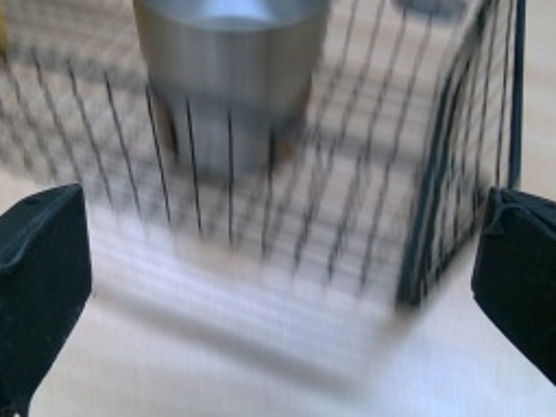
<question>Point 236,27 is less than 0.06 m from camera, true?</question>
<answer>no</answer>
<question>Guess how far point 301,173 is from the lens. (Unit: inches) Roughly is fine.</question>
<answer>Around 9 in.</answer>
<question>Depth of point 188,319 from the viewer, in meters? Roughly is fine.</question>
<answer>Approximately 0.18 m.</answer>
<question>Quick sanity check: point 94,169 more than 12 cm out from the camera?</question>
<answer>yes</answer>
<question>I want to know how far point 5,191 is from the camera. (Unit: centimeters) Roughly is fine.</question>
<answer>Somewhere near 20 cm.</answer>
